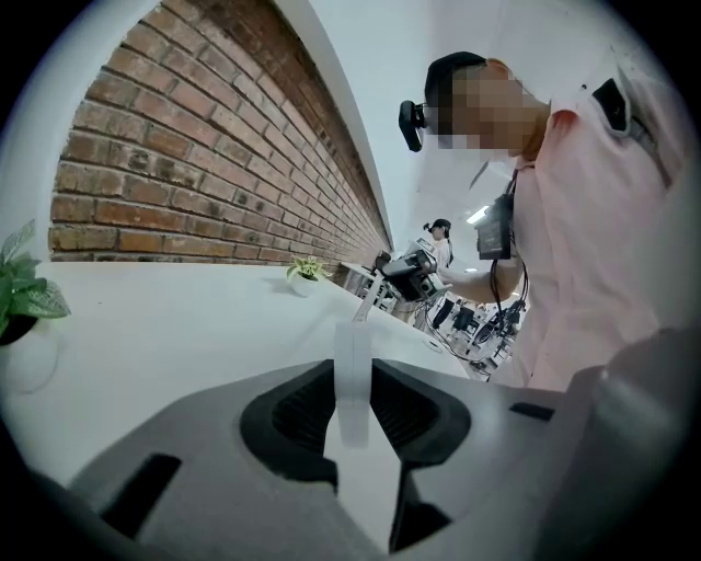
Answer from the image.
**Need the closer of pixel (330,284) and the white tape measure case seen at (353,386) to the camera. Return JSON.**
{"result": "white tape measure case seen at (353,386)"}

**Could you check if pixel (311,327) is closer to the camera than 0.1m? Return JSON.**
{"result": false}

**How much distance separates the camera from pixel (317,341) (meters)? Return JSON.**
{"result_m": 0.234}

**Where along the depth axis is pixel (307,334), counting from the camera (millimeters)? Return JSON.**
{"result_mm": 237}

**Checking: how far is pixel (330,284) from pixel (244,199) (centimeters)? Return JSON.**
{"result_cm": 39.9}

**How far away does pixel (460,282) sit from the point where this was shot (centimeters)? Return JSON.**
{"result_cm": 38.9}

